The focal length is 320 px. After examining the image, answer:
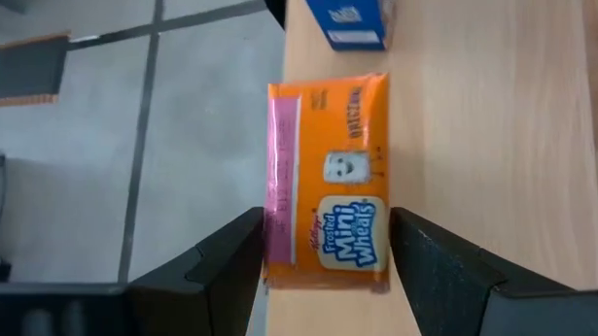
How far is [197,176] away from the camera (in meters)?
1.533

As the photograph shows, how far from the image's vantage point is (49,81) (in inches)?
83.42

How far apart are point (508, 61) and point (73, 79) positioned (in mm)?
2485

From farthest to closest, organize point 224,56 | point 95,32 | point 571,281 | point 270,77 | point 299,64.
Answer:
1. point 95,32
2. point 224,56
3. point 270,77
4. point 299,64
5. point 571,281

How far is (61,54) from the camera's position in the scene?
211.5 cm

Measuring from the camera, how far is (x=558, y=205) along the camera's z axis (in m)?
0.171

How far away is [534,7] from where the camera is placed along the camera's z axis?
0.626 ft

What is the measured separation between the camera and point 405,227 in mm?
91

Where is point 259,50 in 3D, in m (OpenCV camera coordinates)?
(-0.190, -0.559, 1.502)

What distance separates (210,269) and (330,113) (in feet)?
0.191

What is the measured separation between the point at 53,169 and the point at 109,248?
2.386 feet

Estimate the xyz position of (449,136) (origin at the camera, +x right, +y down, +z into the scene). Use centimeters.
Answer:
(9.5, -2.0, 19.8)

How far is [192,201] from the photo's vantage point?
1.522 metres

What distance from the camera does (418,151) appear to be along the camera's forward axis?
203 mm

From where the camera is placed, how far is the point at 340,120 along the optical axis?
3.81 inches

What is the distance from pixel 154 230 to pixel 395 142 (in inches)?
63.92

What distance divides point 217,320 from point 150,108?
1885 millimetres

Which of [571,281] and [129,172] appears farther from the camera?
[129,172]

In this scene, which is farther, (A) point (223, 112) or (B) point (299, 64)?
(A) point (223, 112)

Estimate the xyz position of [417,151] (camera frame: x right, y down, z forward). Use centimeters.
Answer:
(7.7, -1.1, 20.3)

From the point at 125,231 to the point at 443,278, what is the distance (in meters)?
1.876

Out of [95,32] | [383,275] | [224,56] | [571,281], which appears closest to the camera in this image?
[383,275]

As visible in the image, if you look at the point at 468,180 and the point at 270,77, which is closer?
the point at 468,180
